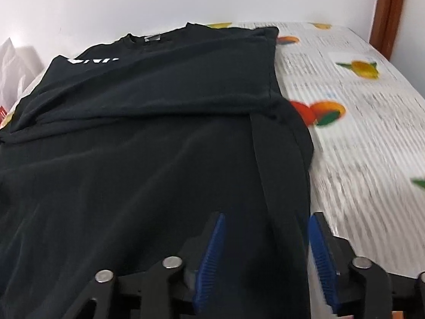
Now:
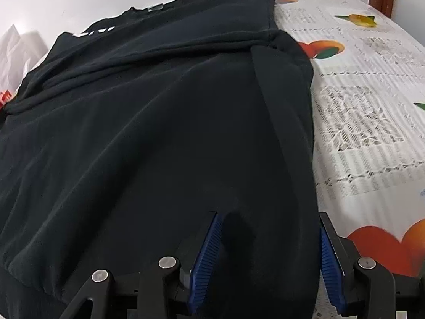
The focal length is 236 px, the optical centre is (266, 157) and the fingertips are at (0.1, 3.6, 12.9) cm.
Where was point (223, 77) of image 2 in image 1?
[223, 156]
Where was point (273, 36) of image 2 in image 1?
[274, 104]
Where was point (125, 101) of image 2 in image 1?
[123, 170]
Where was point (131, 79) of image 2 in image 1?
[127, 139]
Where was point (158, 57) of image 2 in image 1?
[154, 114]
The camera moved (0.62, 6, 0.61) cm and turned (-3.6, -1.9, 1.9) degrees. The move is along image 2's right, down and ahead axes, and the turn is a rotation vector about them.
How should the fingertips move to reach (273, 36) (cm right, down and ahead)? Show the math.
In image 1: (274, 104)
Lens distortion: too large to triangulate
Depth by eye ≈ 23.8 cm
Right of the camera ≈ 0.8 cm
Down from the camera ≈ -13.6 cm
From the fingertips = (right, down, depth) - fingertips = (0.8, -13.6, 23.8) - (0.1, 3.6, 12.9) = (0.7, -17.2, 10.9) cm
Is that point where the fingertips would close? no
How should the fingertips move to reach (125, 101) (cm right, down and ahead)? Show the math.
In image 1: (123, 170)
Lens distortion: too large to triangulate
Depth by eye ≈ 19.4 cm
Right of the camera ≈ -13.6 cm
Down from the camera ≈ -5.4 cm
From the fingertips = (right, down, depth) - fingertips = (-13.6, -5.4, 19.4) - (0.1, 3.6, 12.9) = (-13.7, -9.0, 6.5) cm
Is that point where the fingertips would close? no
